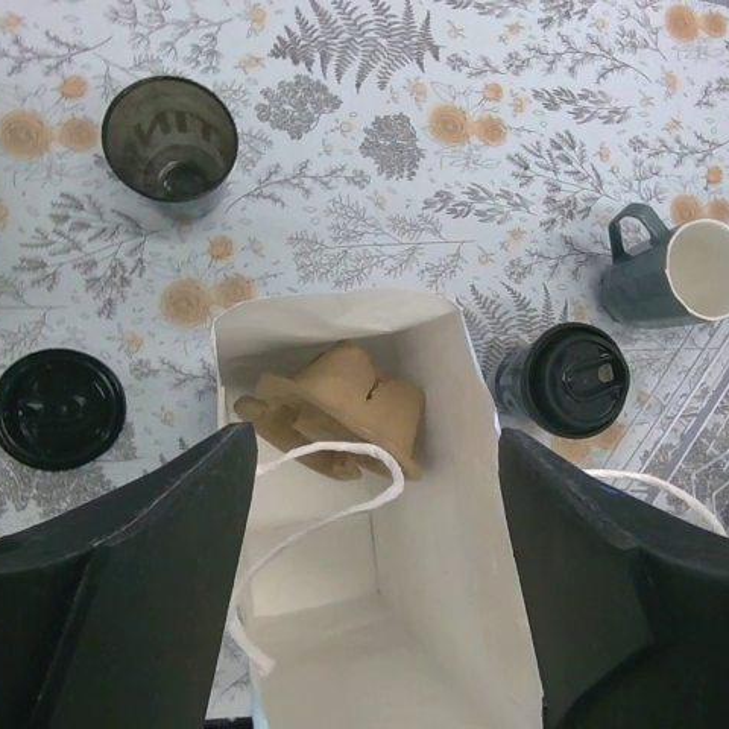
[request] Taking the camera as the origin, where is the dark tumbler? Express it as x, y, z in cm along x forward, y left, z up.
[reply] (47.0, 16.9, 18.5)
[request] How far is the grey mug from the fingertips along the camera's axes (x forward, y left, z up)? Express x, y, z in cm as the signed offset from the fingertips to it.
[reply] (34.6, -25.4, 10.0)
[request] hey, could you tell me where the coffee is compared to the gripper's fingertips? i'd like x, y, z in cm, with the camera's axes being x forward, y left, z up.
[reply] (29.8, -14.7, 0.9)
